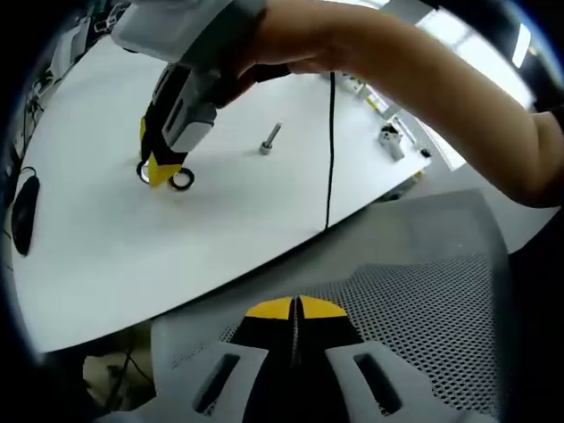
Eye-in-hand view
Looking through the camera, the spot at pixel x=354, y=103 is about 782 mm away.
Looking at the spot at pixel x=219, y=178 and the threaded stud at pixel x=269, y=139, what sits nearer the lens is the spot at pixel x=219, y=178.
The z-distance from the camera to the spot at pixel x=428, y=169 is 1200 mm.
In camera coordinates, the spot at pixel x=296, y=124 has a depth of 405 mm.
